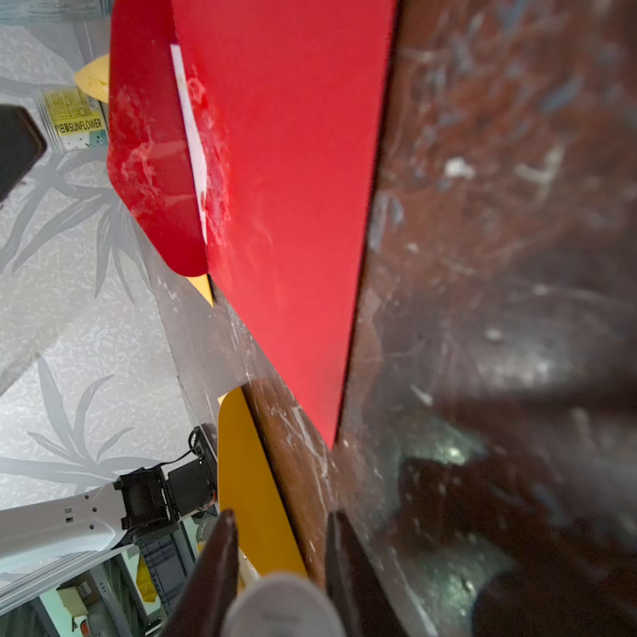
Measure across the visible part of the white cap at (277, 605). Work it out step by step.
Actual span ≈ 1.8 cm
Endpoints: (232, 605), (332, 605)
Apparent span = 332 - 232 = 100 px
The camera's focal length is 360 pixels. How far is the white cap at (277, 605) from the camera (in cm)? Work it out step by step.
Depth = focal length × actual span / apparent span = 360 × 1.8 / 100 = 6.5 cm
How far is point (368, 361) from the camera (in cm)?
8.2
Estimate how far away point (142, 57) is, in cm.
12.6
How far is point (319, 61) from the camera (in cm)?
6.4
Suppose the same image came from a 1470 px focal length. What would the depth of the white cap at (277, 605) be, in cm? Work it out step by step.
Depth = focal length × actual span / apparent span = 1470 × 1.8 / 100 = 26.5 cm
